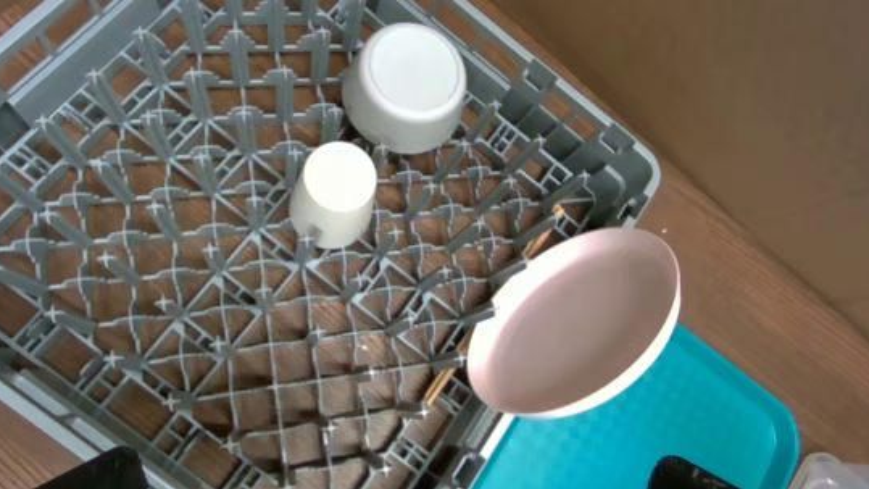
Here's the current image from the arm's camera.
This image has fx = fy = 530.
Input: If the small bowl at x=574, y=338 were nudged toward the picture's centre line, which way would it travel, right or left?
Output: left
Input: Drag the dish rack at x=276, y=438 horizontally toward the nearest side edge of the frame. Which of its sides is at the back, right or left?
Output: right
